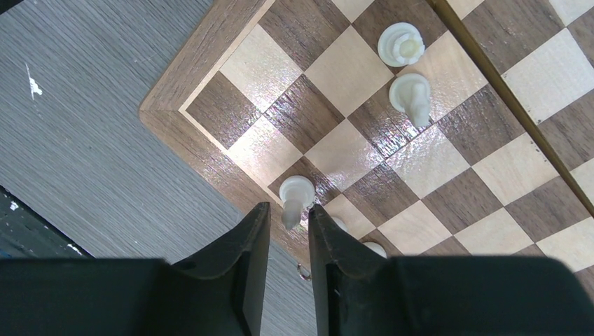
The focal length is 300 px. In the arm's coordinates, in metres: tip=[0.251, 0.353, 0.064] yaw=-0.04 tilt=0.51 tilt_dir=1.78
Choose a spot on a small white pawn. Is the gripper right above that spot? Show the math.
Small white pawn: at (298, 190)
Spot straight below the gripper: (290, 198)
Error right in the picture ≈ 0.004 m
Error up in the picture ≈ 0.001 m
Picture right, in the arm's axes = (cos(yaw), sin(yaw)) = (cos(-0.04), sin(-0.04)) = (0.999, -0.040)
Picture up, in the arm's axes = (-sin(yaw), cos(yaw)) = (0.040, 0.999)
Move = error right × picture right + error up × picture up = 0.004 × (0.999, -0.040) + 0.001 × (0.040, 0.999) = (0.004, 0.001) m
Target = tip + move = (0.251, 0.353) + (0.004, 0.001) = (0.255, 0.354) m
Distance to move = √(0.004² + 0.001²) = 0.004 m
Lined up (within 0.02 m)? 0.004 < 0.02, so yes
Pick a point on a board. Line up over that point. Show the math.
Board: at (450, 188)
Spot straight below the gripper: (290, 198)
Error right in the picture ≈ 0.084 m
Error up in the picture ≈ 0.005 m
Picture right, in the arm's axes = (cos(yaw), sin(yaw)) = (cos(-0.04), sin(-0.04)) = (0.999, -0.040)
Picture up, in the arm's axes = (-sin(yaw), cos(yaw)) = (0.040, 0.999)
Move = error right × picture right + error up × picture up = 0.084 × (0.999, -0.040) + 0.005 × (0.040, 0.999) = (0.084, 0.002) m
Target = tip + move = (0.251, 0.353) + (0.084, 0.002) = (0.335, 0.355) m
Distance to move = √(0.084² + 0.002²) = 0.084 m
Lined up before the move (within 0.02 m)? 0.084 ≥ 0.02, so no
